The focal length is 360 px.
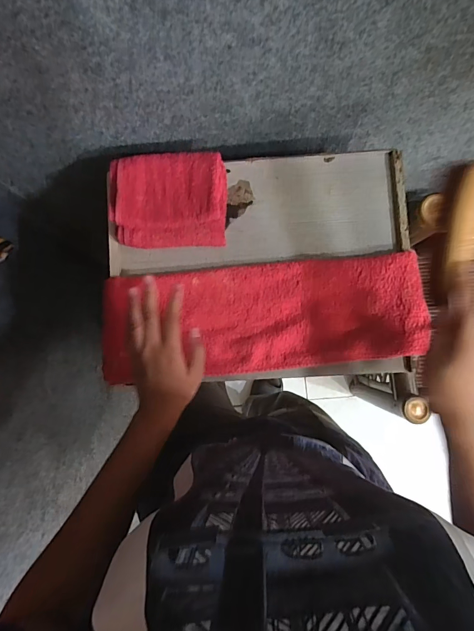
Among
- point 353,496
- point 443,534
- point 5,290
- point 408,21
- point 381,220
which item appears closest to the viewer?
point 443,534

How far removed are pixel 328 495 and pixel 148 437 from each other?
207 millimetres

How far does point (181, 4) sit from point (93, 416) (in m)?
0.83

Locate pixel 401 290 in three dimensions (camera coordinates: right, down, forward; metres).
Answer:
(0.211, -0.032, 0.464)

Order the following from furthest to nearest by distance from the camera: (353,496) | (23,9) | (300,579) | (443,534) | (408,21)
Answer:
1. (408,21)
2. (23,9)
3. (353,496)
4. (443,534)
5. (300,579)

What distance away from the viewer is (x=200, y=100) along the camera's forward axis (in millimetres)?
428

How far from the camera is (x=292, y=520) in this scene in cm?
24.0

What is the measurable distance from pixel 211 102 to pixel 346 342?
33.7 centimetres

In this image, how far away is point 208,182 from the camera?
452 mm

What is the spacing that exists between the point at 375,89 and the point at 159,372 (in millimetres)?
422

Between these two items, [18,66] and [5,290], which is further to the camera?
[5,290]

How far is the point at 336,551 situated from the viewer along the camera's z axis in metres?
0.22

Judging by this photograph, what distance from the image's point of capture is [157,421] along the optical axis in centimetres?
40.1

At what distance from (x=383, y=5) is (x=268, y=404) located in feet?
2.88

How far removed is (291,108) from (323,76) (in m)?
0.06

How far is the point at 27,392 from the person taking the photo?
659 mm

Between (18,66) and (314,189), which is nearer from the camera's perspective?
(18,66)

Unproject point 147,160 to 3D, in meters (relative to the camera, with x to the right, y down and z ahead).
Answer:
(-0.115, -0.200, 0.466)

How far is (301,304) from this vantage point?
0.47 metres

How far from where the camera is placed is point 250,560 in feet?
0.70

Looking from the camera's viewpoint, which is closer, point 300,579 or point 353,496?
point 300,579

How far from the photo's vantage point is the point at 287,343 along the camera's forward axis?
18.46 inches

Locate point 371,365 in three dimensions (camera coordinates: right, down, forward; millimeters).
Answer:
(175, 65, 474)
